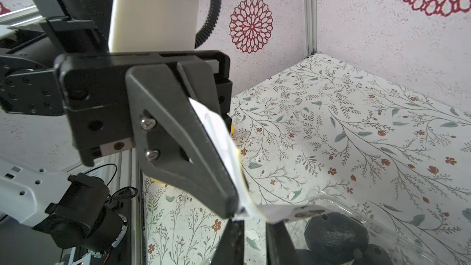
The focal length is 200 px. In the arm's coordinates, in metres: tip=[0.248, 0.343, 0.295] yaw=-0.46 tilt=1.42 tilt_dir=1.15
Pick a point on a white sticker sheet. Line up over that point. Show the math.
White sticker sheet: at (217, 130)
Where the gripper would land: (256, 219)
Offset right in the picture ~ -0.007 m
Offset up in the picture ~ 0.013 m
Picture right, in the arm's axes = (cos(yaw), sin(yaw)) = (cos(-0.46), sin(-0.46)) = (0.896, -0.444)
Picture up, in the arm's axes = (-sin(yaw), cos(yaw)) = (0.444, 0.896)
Move = offset right * picture right + offset up * picture up = -0.007 * (0.896, -0.444) + 0.013 * (0.444, 0.896) = (-0.001, 0.015) m
Target = tip + move = (0.248, 0.343) + (-0.001, 0.015) = (0.247, 0.358) m
Distance to move = sqrt((-0.001)**2 + 0.015**2) = 0.015 m
Lined up before moving (within 0.02 m)? 0.015 < 0.02, so yes
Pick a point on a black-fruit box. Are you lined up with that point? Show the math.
Black-fruit box: at (335, 236)
Where the gripper would land: (256, 219)
Offset right in the picture ~ 0.061 m
Offset up in the picture ~ 0.073 m, after correcting for the viewing angle (in raw pixels, the point is below the landing spot)
Picture right, in the arm's axes = (cos(yaw), sin(yaw)) = (cos(-0.46), sin(-0.46)) = (0.896, -0.444)
Picture up, in the arm's axes = (-sin(yaw), cos(yaw)) = (0.444, 0.896)
Move = offset right * picture right + offset up * picture up = 0.061 * (0.896, -0.444) + 0.073 * (0.444, 0.896) = (0.087, 0.038) m
Target = tip + move = (0.248, 0.343) + (0.087, 0.038) = (0.335, 0.381) m
Distance to move = sqrt(0.087**2 + 0.038**2) = 0.095 m
Lined up (within 0.02 m)? 0.095 >= 0.02, so no
